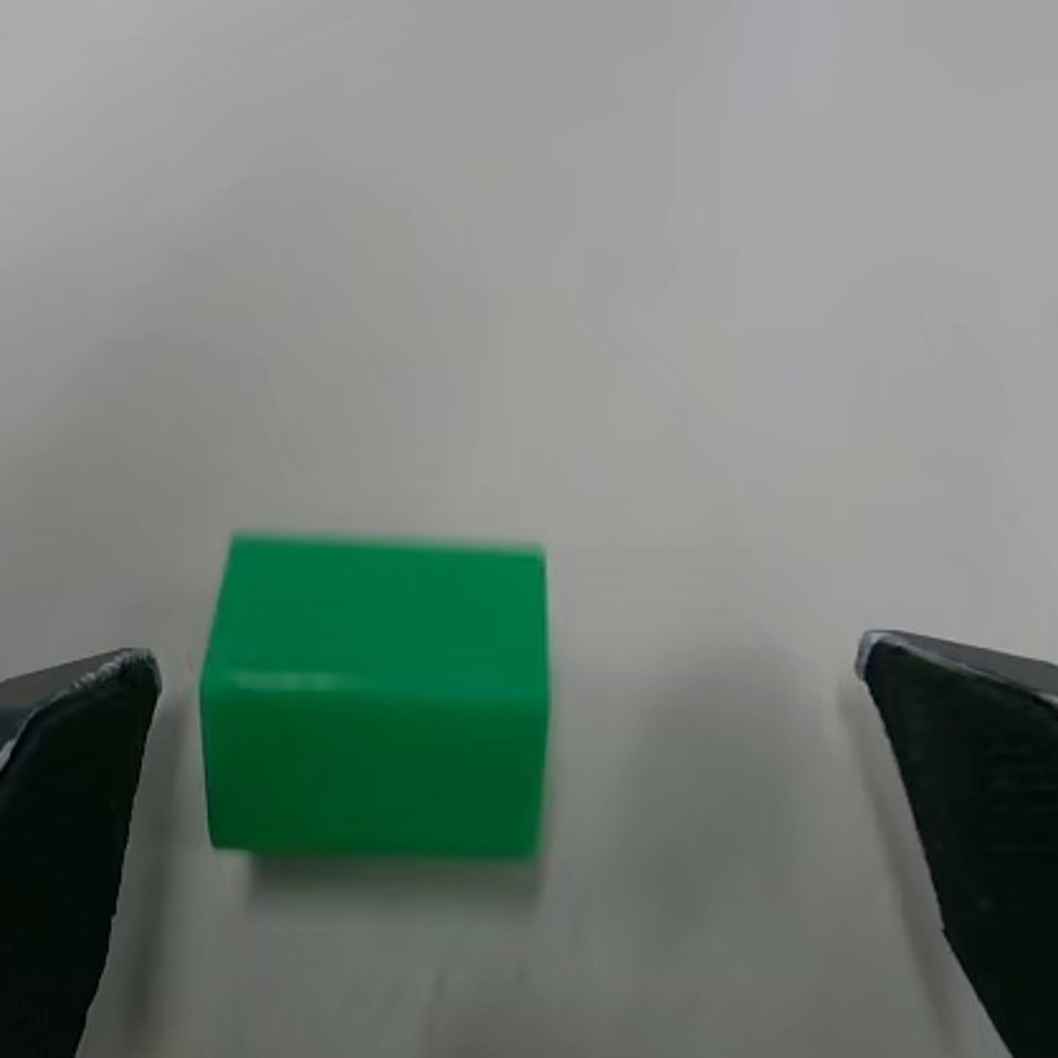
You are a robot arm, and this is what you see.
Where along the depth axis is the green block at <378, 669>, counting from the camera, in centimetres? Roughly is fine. 8 centimetres
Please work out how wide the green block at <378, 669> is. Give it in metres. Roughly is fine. 0.03 metres
